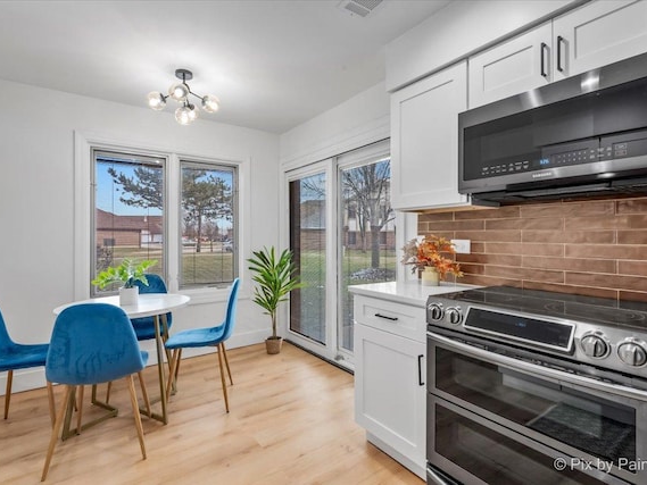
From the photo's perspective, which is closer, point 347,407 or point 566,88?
point 566,88

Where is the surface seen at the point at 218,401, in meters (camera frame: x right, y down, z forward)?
(-0.81, 1.23, 2.71)

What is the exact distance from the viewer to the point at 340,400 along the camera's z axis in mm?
2719

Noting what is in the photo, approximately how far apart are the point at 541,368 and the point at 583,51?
128cm

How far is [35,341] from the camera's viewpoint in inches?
118

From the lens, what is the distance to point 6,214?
287cm

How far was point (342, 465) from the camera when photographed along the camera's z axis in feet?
6.41

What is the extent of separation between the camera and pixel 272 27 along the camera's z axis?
217 centimetres

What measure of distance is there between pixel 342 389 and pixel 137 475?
1.56 metres

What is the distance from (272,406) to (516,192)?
7.15 feet

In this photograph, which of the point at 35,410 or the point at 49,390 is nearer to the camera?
the point at 49,390

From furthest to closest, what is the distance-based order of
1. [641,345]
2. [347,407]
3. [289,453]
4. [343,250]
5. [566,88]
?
[343,250] → [347,407] → [289,453] → [566,88] → [641,345]

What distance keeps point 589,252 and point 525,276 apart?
33 cm

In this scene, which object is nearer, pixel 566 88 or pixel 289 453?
pixel 566 88

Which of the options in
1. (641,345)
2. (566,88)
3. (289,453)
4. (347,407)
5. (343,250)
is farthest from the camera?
(343,250)

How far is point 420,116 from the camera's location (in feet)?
6.93

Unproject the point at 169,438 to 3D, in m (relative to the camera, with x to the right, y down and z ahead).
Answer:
(-0.97, 1.24, 2.21)

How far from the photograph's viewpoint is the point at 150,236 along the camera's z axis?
3.64 metres

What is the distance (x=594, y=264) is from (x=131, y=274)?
2807mm

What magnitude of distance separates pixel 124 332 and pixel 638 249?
256 centimetres

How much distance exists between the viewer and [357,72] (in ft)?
9.02

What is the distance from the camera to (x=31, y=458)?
2021 millimetres

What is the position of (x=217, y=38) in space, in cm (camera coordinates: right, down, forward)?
(-68, -132, 226)
